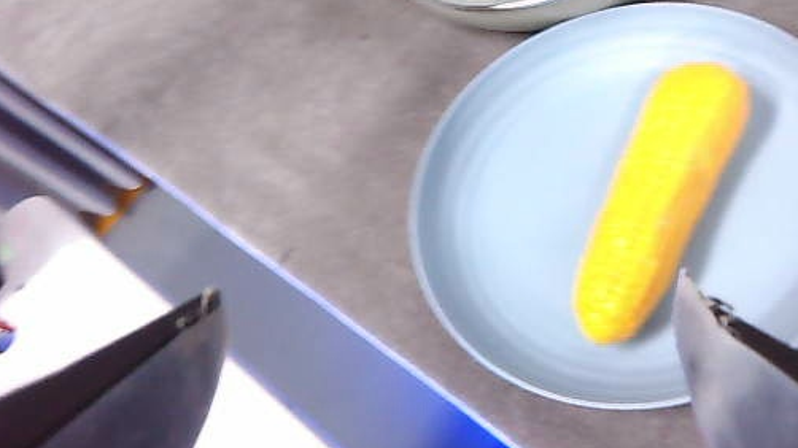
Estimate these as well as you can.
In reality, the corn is four centimetres wide.
